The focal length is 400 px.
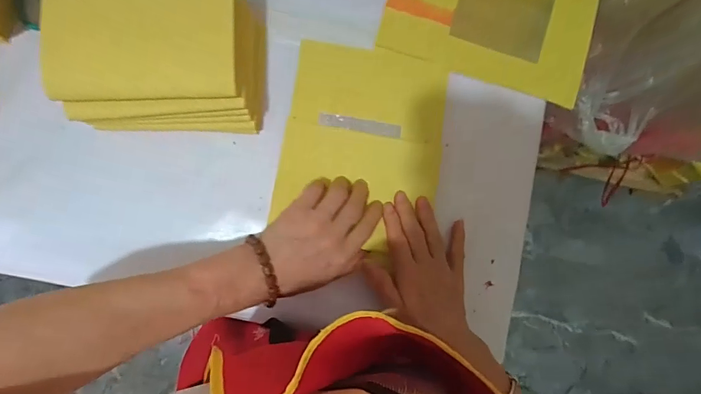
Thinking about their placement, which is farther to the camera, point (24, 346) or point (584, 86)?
point (584, 86)

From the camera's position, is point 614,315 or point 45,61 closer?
point 45,61

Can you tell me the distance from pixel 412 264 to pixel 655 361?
157.1 centimetres

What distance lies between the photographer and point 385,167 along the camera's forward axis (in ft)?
1.34

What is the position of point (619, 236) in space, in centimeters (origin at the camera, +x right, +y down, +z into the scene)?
(95.5, 13.9, 141.2)

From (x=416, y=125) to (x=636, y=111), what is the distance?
323 millimetres

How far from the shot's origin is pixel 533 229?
1.34 metres

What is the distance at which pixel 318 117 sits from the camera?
40.8 cm

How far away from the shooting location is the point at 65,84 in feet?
1.10

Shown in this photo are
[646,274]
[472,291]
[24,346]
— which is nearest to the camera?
[24,346]

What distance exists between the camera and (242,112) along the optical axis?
1.216ft

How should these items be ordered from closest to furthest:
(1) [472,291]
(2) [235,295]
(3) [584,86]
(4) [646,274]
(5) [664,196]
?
(2) [235,295], (1) [472,291], (3) [584,86], (5) [664,196], (4) [646,274]

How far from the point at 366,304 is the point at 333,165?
145 millimetres

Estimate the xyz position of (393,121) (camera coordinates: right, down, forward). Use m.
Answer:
(0.045, -0.079, 0.420)

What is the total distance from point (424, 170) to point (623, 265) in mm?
1390

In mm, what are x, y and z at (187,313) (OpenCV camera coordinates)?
(-119, 85, 290)

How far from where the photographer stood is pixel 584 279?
148.3 cm

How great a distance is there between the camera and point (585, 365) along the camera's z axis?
49.56 inches

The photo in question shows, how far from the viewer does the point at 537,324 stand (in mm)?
1354

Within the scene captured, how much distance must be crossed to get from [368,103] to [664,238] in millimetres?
1396

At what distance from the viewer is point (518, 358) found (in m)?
1.30

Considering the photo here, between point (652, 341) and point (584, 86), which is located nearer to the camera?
point (584, 86)

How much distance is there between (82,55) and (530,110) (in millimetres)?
435
